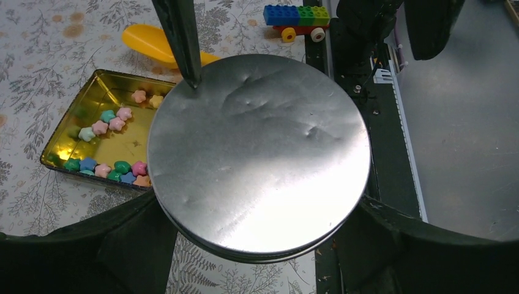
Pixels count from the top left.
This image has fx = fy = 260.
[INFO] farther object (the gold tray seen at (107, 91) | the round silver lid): The gold tray
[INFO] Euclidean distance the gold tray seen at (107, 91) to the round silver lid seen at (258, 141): 0.448 m
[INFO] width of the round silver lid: 0.079 m
